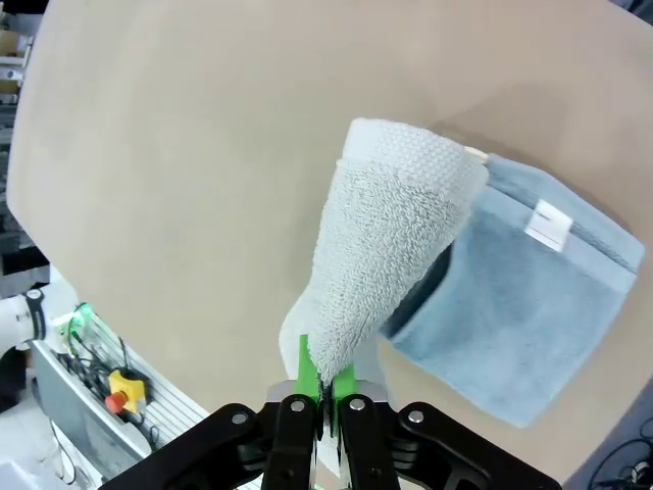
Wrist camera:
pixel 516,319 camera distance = 25.7 cm
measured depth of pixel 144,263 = 44.9 cm
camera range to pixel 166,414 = 71.7 cm
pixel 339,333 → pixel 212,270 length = 28.8 cm
